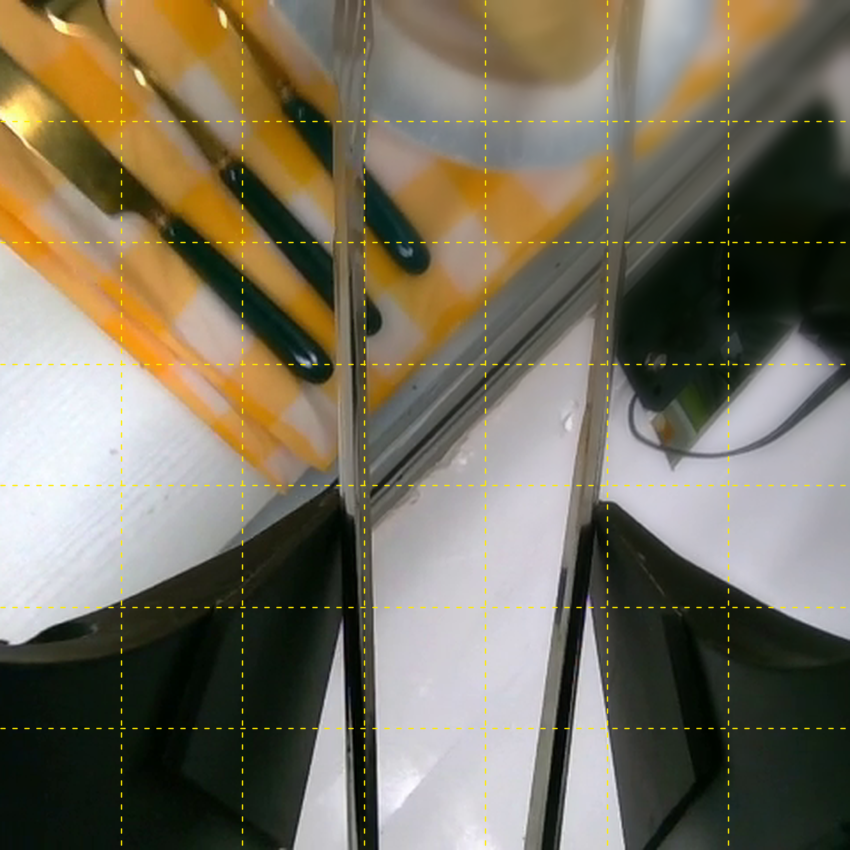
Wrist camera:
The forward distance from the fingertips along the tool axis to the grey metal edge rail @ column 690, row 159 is 28.3 centimetres.
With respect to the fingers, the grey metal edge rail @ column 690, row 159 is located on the right.
